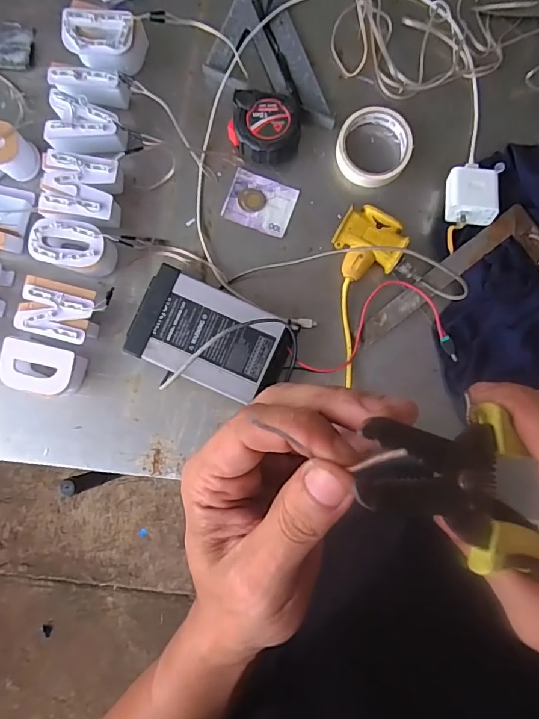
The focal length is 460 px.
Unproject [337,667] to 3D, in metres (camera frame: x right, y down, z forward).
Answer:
(0.037, 0.166, 0.251)

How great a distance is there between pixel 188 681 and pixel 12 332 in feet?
1.632

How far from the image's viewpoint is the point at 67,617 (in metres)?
1.324

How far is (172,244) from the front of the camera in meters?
0.584

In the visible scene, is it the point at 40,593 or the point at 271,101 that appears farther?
the point at 40,593

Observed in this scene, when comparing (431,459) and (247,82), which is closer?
(431,459)

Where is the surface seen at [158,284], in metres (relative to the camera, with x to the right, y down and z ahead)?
(-0.127, -0.086, 0.532)

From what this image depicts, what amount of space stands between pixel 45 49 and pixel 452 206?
54.9 centimetres

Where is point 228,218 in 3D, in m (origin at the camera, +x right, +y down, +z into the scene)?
(-0.051, -0.177, 0.584)

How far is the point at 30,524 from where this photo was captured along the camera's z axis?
51.35 inches

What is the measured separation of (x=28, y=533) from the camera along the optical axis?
1.300 metres

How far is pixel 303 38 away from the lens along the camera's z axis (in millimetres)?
593

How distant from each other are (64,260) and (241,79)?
0.313 meters

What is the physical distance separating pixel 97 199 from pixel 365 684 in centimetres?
52.3

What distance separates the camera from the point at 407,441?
0.168 m

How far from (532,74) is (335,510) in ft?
2.168

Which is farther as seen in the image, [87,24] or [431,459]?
[87,24]

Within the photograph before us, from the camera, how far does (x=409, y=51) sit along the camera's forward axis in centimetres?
59.5

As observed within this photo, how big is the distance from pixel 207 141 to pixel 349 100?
19.4 cm

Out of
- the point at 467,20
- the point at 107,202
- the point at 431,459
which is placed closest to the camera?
the point at 431,459

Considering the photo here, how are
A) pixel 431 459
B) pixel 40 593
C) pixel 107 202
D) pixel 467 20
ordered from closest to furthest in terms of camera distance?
pixel 431 459, pixel 107 202, pixel 467 20, pixel 40 593

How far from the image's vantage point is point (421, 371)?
580 millimetres

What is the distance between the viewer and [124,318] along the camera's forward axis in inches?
23.09
